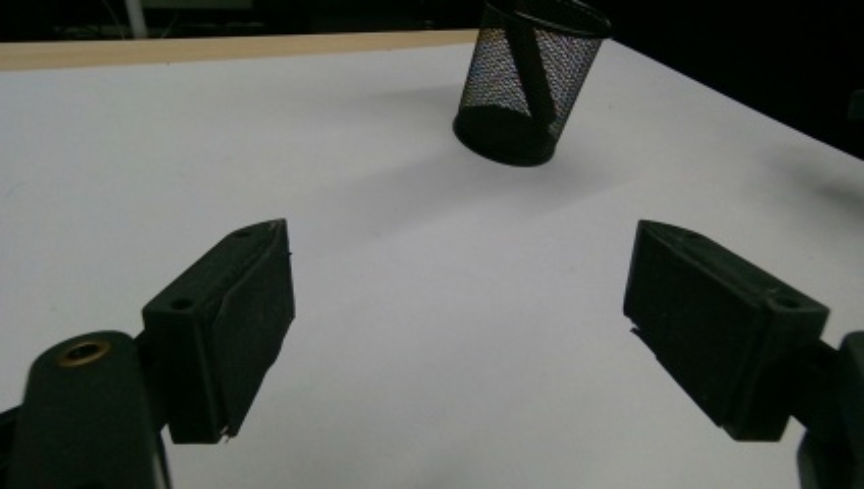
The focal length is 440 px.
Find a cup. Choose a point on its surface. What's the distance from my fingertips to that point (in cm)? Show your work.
Where the fingertips would meet: pixel (471, 252), depth ≈ 11.2 cm
Cup: pixel (541, 35), depth ≈ 26.4 cm
Forward = object depth - fingertip depth = 26.4 - 11.2 = 15.2 cm
Right of the fingertips ≈ 5.5 cm
Down from the fingertips ≈ -12.7 cm
Distance = √(forward² + right² + down²) = √(15.2² + 5.5² + (-12.7)²) = 20.6 cm
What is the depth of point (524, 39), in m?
0.268
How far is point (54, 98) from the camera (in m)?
0.271
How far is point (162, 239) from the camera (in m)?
0.209
